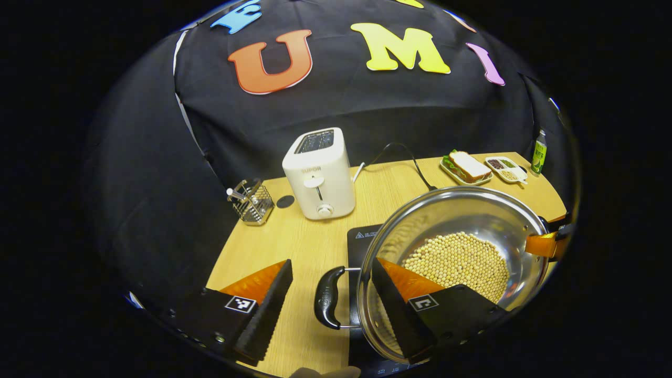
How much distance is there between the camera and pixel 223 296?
64mm

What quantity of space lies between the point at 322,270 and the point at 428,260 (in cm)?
17.0

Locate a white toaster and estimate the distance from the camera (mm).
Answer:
[321, 173], 280 mm

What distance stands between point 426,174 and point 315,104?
16.41 inches

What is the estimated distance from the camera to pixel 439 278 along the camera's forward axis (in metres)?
0.15

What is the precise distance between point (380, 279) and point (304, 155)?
0.25m

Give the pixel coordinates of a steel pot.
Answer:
[472, 209]

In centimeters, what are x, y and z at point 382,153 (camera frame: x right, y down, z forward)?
(16.7, -15.8, 55.7)

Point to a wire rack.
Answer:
(252,201)

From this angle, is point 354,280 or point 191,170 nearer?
point 354,280

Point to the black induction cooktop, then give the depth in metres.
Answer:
[363, 238], 0.249 metres

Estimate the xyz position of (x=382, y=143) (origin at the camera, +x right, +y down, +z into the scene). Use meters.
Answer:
(0.165, -0.197, 0.547)

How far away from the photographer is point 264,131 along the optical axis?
0.50m

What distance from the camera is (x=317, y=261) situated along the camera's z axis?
10.78 inches

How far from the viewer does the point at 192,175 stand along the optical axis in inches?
18.13

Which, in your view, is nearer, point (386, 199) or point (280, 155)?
point (386, 199)

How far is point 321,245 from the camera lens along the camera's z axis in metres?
0.30

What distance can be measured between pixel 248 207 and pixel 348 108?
0.44 m

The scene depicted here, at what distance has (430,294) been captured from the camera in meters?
0.07

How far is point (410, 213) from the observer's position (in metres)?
0.18

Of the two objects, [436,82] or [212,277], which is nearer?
[212,277]
